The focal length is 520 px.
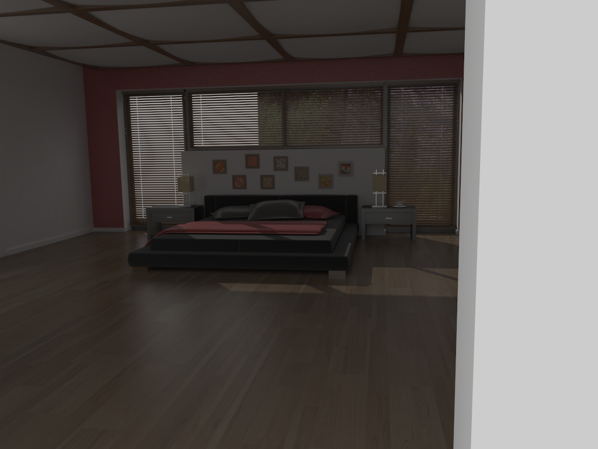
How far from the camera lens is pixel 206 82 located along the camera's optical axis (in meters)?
7.37

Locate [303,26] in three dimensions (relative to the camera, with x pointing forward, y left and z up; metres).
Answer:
(4.90, -0.04, 1.87)

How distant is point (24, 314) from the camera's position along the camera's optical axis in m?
3.80

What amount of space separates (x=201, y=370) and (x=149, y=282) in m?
2.12

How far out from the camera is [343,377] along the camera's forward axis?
2654mm

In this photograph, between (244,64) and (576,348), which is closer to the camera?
(576,348)

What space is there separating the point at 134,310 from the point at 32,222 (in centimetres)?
351

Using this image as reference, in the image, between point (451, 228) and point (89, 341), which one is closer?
point (89, 341)

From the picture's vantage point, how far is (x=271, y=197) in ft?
23.5

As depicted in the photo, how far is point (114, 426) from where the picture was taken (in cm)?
221

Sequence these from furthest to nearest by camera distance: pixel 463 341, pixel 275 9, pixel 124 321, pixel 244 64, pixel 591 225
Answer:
pixel 244 64 → pixel 275 9 → pixel 124 321 → pixel 463 341 → pixel 591 225

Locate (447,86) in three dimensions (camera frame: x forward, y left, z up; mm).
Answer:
(7103, -2039, 1894)

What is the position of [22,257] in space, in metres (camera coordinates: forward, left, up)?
(5.97, 3.19, -0.38)

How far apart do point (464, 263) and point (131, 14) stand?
4.36 m

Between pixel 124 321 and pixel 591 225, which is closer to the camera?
pixel 591 225

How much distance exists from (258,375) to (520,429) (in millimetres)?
1950

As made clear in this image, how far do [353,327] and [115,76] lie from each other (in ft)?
19.3

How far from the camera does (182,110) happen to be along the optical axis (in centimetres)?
767

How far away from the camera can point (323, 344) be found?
3129 mm

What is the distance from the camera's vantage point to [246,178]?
7368mm

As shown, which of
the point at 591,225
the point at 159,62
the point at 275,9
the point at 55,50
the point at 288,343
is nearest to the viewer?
the point at 591,225

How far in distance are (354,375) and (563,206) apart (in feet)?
6.62

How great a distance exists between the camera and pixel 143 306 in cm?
396
